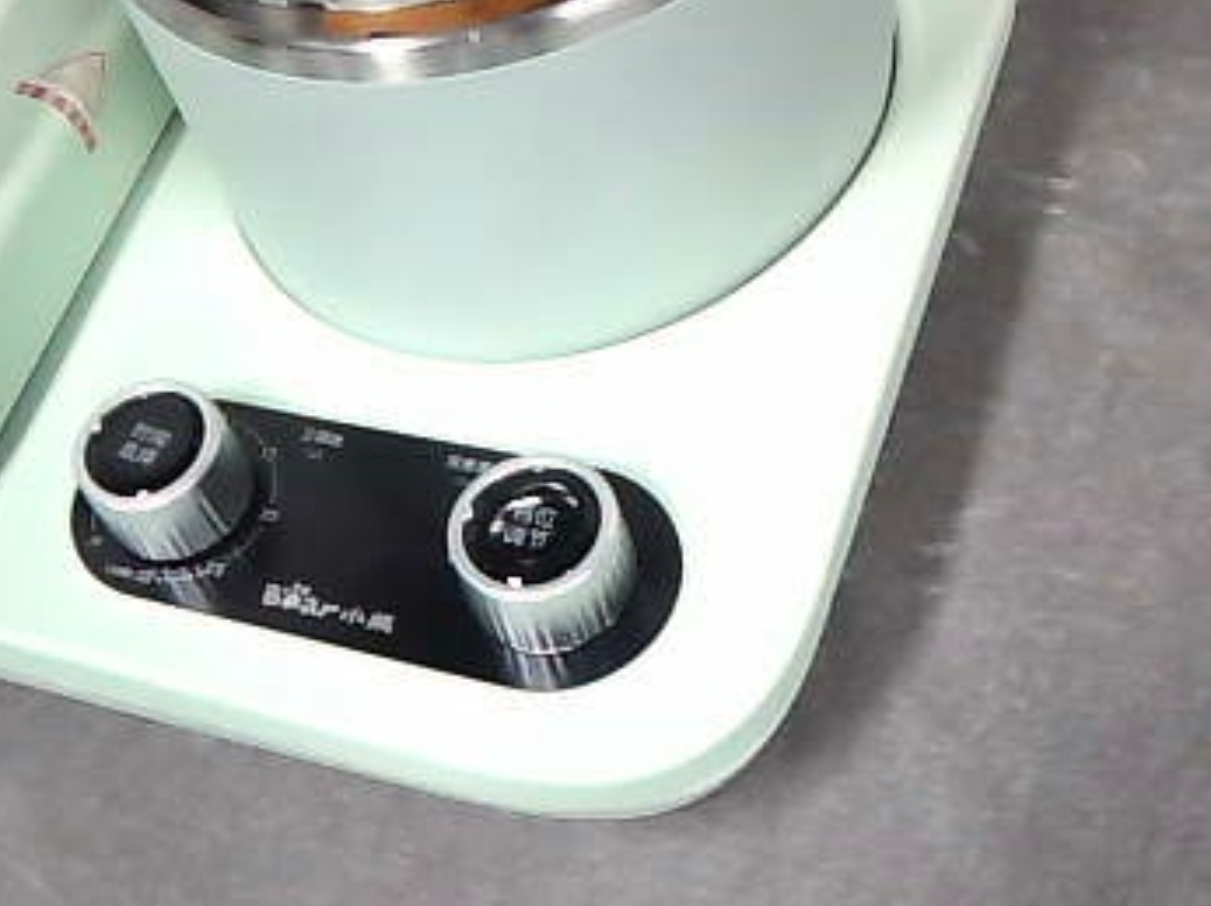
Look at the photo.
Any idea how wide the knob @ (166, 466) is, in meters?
My estimate is 0.033 m.

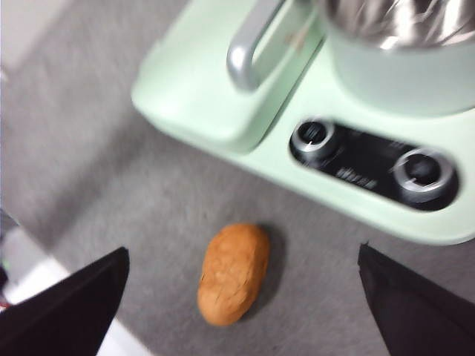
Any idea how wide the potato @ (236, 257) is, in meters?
My estimate is 0.054 m.

